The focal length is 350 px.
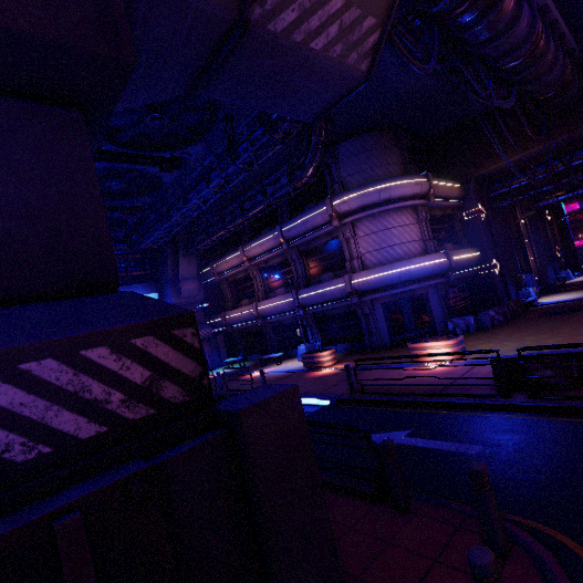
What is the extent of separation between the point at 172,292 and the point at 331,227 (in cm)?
1644

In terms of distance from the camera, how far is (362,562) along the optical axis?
4594 mm

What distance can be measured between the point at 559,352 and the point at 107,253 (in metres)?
9.88

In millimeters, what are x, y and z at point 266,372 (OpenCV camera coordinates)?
(-1560, 5145, 22607)

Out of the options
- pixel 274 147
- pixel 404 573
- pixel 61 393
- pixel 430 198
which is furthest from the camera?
pixel 430 198

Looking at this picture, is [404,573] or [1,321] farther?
[404,573]

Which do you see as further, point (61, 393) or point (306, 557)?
point (306, 557)

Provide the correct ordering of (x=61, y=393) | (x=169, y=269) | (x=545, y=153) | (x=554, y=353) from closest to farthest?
(x=61, y=393), (x=554, y=353), (x=545, y=153), (x=169, y=269)

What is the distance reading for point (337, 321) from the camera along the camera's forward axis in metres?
23.3

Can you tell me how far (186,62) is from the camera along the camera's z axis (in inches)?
213

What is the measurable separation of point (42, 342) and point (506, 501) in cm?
641

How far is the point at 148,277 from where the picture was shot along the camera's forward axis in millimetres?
32506

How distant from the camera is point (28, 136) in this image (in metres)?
3.36

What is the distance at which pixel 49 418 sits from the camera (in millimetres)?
2719

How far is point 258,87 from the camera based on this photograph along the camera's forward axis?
6.33 meters

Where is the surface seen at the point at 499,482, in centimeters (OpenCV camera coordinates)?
(350, 322, 575)

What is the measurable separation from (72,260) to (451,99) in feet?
71.3

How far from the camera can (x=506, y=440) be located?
7.03m

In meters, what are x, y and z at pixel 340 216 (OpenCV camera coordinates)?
(2.92, -4.43, 20.80)

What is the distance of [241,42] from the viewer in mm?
5233

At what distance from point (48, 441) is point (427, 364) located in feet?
44.5

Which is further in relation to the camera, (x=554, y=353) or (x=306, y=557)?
(x=554, y=353)

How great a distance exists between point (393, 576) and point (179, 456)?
3.32 meters
